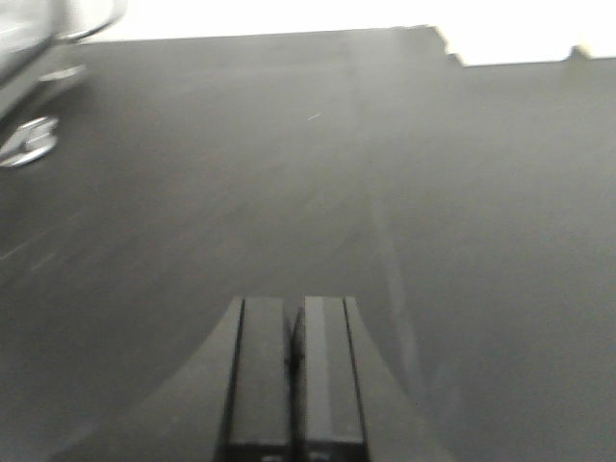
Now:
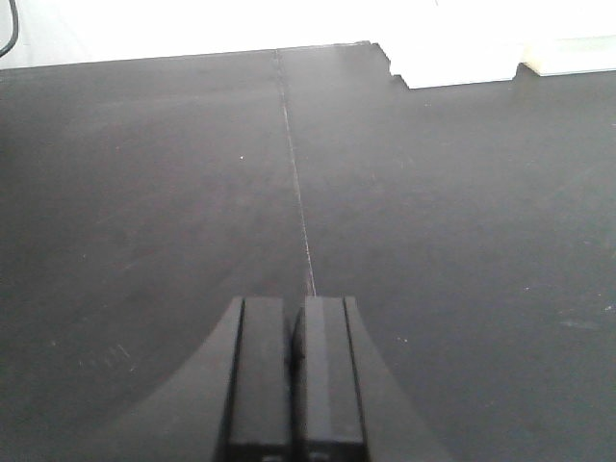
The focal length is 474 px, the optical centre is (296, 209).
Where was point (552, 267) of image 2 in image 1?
[582, 210]
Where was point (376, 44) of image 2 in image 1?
[433, 27]
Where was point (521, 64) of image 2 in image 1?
[573, 47]
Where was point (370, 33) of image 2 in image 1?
[430, 16]
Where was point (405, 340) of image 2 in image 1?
[452, 253]
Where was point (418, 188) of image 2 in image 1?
[469, 147]
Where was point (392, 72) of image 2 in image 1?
[449, 51]
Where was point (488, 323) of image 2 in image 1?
[521, 246]
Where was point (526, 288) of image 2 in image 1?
[557, 223]
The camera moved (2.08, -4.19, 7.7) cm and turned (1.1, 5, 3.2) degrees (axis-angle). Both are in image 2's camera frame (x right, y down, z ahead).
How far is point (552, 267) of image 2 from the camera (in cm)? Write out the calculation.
Same point in image 1: (582, 210)
Lens distortion: small
Without the rotation = (582, 210) rotated by (-1.1, -5, -3.2) degrees = (528, 205)
Shift in y = 205 - 267 = -62 px
Pixels from centre = 205 - 209 = -4 px
Depth = (focal length * move down - pixels from centre * move ahead) / shift = (474 * (-4.19) - (-4) * 7.7) / (-62) = (-1986.06 - (-30.8)) / (-62) = -1955.26 / (-62) = 31.5 cm
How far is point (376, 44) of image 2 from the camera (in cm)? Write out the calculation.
Same point in image 1: (433, 27)
Lens distortion: small
Without the rotation = (433, 27) rotated by (-1.1, -5, -3.2) degrees = (379, 35)
Shift in y = 35 - 44 = -9 px, too small to triangulate
Estimated depth ~ 77.9 cm
